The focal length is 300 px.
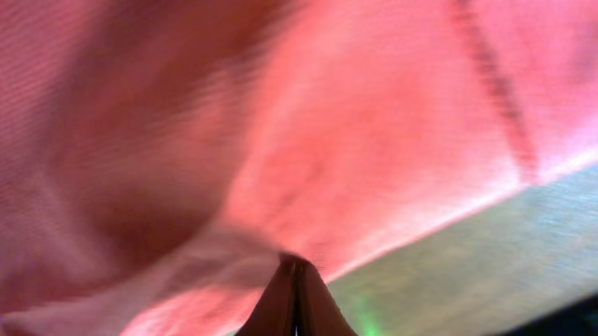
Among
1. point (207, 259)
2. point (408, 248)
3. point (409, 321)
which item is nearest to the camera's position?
point (207, 259)

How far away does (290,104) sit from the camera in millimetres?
64

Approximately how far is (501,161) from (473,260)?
56 mm

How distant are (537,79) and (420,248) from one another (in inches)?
2.56

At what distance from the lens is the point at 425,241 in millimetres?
108

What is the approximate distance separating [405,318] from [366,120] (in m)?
0.119

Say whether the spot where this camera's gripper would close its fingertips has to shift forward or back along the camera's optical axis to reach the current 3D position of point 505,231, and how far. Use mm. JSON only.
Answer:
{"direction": "forward", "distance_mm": 21}

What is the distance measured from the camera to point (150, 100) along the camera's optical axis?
0.057 metres

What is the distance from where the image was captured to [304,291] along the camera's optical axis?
0.071 meters

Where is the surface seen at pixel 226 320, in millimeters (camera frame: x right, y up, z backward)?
(-26, -57, -112)

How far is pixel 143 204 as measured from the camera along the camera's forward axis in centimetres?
7.1

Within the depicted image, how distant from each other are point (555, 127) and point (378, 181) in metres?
0.052

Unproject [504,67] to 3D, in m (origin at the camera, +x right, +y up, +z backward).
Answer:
(0.048, 0.023, -0.069)

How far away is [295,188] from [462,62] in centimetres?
4.8

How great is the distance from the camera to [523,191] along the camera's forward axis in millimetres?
102

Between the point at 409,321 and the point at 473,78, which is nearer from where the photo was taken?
the point at 473,78

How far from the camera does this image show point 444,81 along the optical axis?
0.068 metres

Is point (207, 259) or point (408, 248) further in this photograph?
point (408, 248)

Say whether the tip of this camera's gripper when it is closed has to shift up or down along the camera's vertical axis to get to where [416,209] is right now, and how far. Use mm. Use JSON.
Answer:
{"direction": "up", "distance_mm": 21}

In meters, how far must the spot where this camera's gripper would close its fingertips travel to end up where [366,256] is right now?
0.027

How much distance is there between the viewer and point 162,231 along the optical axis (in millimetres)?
77

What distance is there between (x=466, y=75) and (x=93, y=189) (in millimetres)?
87

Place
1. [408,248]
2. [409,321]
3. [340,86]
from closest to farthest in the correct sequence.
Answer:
[340,86] → [408,248] → [409,321]

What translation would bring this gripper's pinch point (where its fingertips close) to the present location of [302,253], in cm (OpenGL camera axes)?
(0.2, 0.7, -0.2)

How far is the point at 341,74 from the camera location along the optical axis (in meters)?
0.062

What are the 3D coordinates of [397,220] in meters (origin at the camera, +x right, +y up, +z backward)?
(0.032, -0.017, -0.097)

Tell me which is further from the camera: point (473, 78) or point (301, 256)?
point (301, 256)
